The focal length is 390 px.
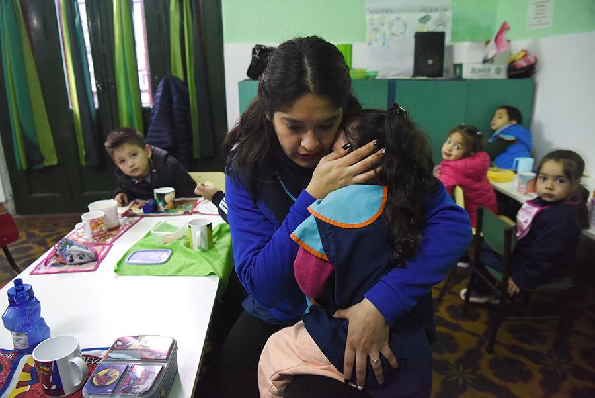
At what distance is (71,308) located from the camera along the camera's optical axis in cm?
114

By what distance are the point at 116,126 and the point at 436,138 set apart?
3.11m

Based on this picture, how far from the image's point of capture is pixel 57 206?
421 cm

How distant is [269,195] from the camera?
3.72ft

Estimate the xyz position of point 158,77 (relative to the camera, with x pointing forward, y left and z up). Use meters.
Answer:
(3.86, 1.36, 1.19)

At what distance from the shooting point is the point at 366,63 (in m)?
3.80

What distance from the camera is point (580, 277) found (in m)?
2.87

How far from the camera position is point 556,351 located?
2.09m

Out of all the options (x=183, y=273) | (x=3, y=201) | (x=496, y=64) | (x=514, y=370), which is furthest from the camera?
(x=3, y=201)

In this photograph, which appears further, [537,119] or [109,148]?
[537,119]

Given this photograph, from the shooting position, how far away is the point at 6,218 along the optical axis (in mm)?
1900

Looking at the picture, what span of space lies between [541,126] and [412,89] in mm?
1148

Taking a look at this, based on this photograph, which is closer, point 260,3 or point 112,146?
point 112,146

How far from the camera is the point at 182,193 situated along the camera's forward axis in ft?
7.72

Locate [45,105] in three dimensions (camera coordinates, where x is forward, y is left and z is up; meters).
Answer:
(3.95, 2.53, 0.94)

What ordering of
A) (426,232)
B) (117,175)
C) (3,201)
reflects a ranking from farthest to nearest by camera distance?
1. (3,201)
2. (117,175)
3. (426,232)

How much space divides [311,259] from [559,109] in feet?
10.3

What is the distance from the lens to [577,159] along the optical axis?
2020mm

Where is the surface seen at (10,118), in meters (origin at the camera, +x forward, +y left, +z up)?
(3.90, 2.85, 0.80)

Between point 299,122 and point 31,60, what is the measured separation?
3.96 m

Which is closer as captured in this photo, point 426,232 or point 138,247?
point 426,232

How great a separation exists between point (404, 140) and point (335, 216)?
0.26 m

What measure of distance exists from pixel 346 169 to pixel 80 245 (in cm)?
108
